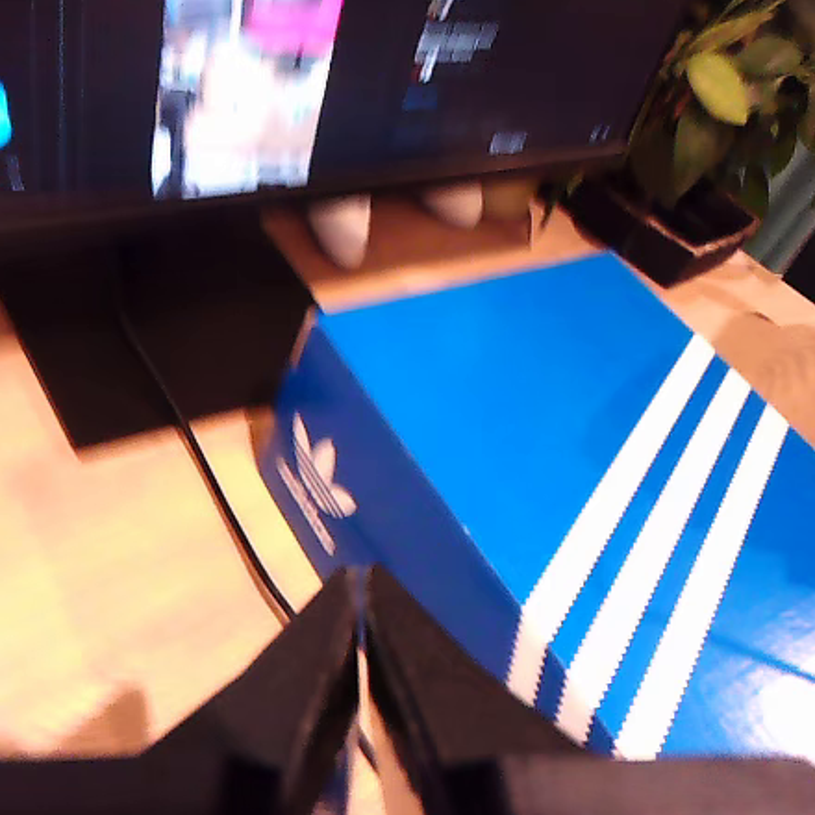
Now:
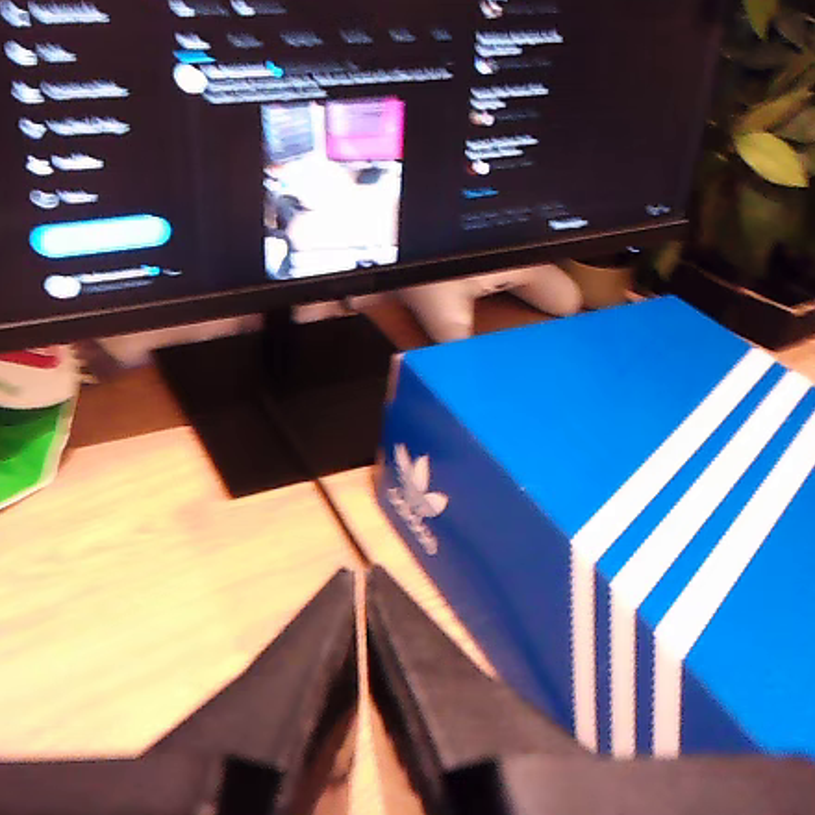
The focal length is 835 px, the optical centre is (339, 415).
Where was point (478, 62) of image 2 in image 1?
out of view
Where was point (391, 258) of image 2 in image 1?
[302, 178]
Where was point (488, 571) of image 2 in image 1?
hidden
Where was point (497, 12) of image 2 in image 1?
out of view
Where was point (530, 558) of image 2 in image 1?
[466, 607]
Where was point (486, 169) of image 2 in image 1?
[429, 75]
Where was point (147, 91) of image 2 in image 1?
out of view
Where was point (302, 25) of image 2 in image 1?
out of view
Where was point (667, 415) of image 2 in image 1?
[617, 427]
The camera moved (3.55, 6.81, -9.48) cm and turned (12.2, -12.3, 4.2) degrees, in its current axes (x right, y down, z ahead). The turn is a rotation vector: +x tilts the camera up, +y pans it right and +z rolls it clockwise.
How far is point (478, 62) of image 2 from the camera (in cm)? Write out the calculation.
In image 1: out of view, so can't triangulate
Estimated depth: about 48.2 cm
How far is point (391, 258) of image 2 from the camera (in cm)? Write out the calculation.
In image 1: (302, 178)
Lens distortion: small
Without the rotation = (302, 178) rotated by (-12.2, 12.3, -4.2) degrees = (471, 357)
Shift in y = 357 - 258 = 99 px
Pixels from centre = 357 - 415 = -58 px
Depth = (focal length * move down - pixels from centre * move ahead) / shift = (835 * 6.81 - (-58) * (-9.48)) / 99 = (5686.35 - 549.84) / 99 = 5136.51 / 99 = 51.9 cm
